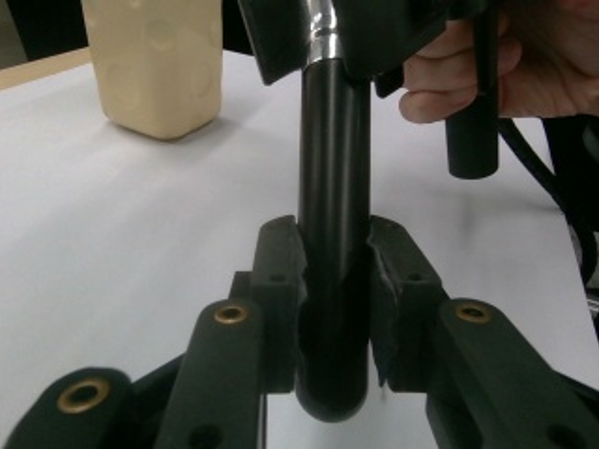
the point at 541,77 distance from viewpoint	216 mm
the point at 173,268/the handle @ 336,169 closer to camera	The handle @ 336,169
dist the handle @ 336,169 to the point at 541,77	189 mm
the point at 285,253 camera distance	83 mm
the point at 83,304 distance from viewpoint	192 mm
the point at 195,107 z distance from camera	327 mm
